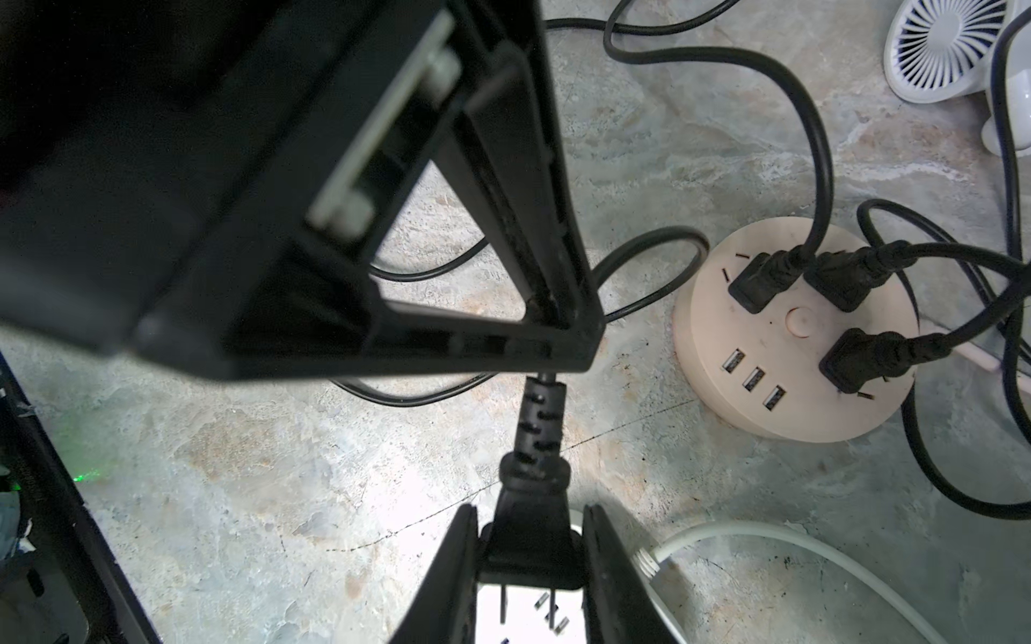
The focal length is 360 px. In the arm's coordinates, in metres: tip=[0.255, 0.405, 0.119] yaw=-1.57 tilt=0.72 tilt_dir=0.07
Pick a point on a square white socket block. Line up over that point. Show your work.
Square white socket block: pixel (521, 619)
Where the gripper would land: (526, 525)
Gap right in the picture ≈ -0.006 m
Gap up in the picture ≈ -0.055 m
Picture right, in the arm's axes = (cos(yaw), sin(yaw)) = (cos(-1.57), sin(-1.57)) = (0.001, -1.000)
Picture up, in the arm's axes = (-sin(yaw), cos(yaw)) = (1.000, 0.001)
Move = gap right · picture right + gap up · picture up = -0.006 · (0.001, -1.000) + (-0.055) · (1.000, 0.001) = (-0.055, 0.006) m
Goal = tip + move = (0.255, 0.405) + (-0.055, 0.006) = (0.200, 0.411) m
Length of the move = √((-0.055)² + 0.006²) = 0.055 m
Lined up before moving (within 0.02 m)? 0.055 ≥ 0.02, so no
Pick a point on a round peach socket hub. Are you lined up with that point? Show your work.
Round peach socket hub: pixel (792, 401)
Where the gripper would land: (526, 525)
Gap right in the picture ≈ 0.124 m
Gap up in the picture ≈ 0.034 m
Picture right, in the arm's axes = (cos(yaw), sin(yaw)) = (cos(-1.57), sin(-1.57)) = (0.001, -1.000)
Picture up, in the arm's axes = (-sin(yaw), cos(yaw)) = (1.000, 0.001)
Move = gap right · picture right + gap up · picture up = 0.124 · (0.001, -1.000) + 0.034 · (1.000, 0.001) = (0.034, -0.124) m
Goal = tip + move = (0.255, 0.405) + (0.034, -0.124) = (0.289, 0.281) m
Length of the move = √(0.034² + (-0.124)²) = 0.129 m
Lined up (within 0.02 m)? 0.129 ≥ 0.02, so no
